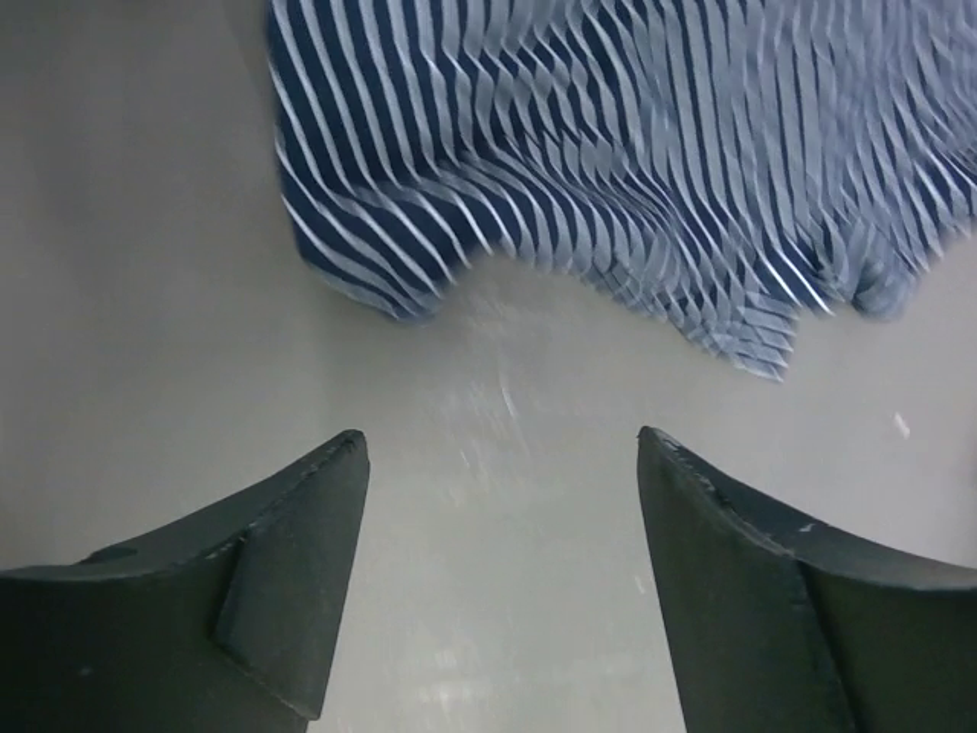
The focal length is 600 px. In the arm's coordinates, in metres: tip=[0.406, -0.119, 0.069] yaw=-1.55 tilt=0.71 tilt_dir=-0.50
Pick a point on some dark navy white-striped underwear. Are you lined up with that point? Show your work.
Dark navy white-striped underwear: at (735, 164)
Spot straight below the gripper: (442, 389)
Offset right in the image ≈ 0.101 m
Offset up in the image ≈ 0.070 m
Image right, in the arm's axes = (cos(yaw), sin(yaw)) = (cos(-1.55), sin(-1.55)) = (0.021, -1.000)
Image up, in the arm's axes = (-sin(yaw), cos(yaw)) = (1.000, 0.021)
Move = offset right × image right + offset up × image up = 0.101 × (0.021, -1.000) + 0.070 × (1.000, 0.021) = (0.072, -0.100) m
Goal = tip + move = (0.406, -0.119) + (0.072, -0.100) = (0.478, -0.219) m
Length of the move = √(0.072² + (-0.100)²) = 0.123 m
Lined up (within 0.02 m)? 0.123 ≥ 0.02, so no
